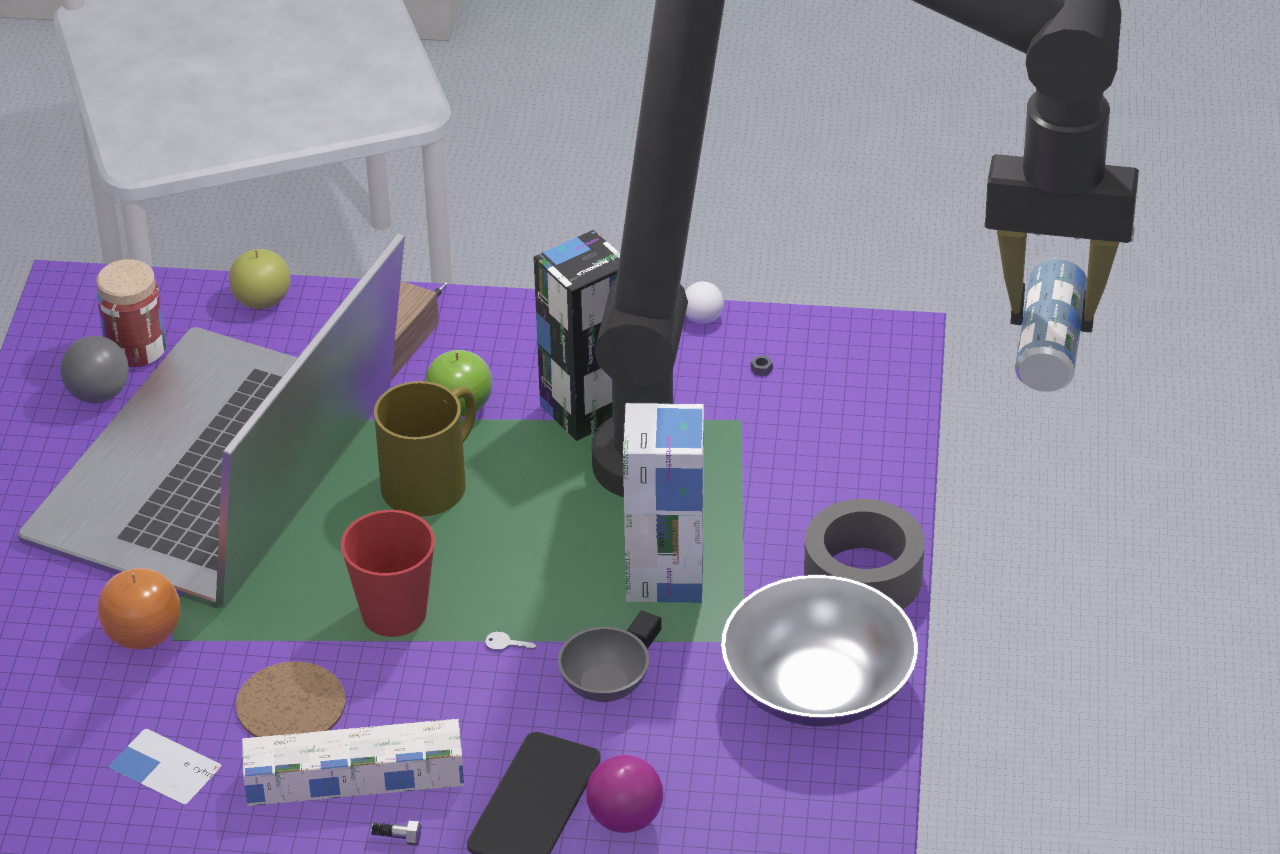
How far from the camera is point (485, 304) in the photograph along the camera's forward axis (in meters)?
3.355

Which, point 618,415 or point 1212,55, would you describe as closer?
point 618,415

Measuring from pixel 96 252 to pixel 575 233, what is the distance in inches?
26.49

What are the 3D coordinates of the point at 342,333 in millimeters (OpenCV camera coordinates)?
(-276, -87, 3043)

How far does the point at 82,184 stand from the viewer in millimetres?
4716

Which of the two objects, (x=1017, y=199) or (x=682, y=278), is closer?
(x=1017, y=199)

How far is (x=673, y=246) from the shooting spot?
2951mm

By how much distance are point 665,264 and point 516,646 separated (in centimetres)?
37.4

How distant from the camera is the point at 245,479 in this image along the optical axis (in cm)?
294.6

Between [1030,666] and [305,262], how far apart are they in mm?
1227

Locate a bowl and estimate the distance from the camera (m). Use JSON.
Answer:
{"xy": [603, 663], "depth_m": 2.974}

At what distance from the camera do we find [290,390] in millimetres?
2967

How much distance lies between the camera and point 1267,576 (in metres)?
4.103

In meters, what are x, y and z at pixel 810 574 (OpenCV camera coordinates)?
(0.157, 0.136, 3.025)

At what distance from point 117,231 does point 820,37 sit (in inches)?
44.81

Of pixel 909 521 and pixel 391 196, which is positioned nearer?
pixel 909 521

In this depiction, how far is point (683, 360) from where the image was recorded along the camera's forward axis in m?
3.287

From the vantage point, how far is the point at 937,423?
10.544ft

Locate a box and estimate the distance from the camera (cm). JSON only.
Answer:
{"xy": [573, 331], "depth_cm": 310.5}
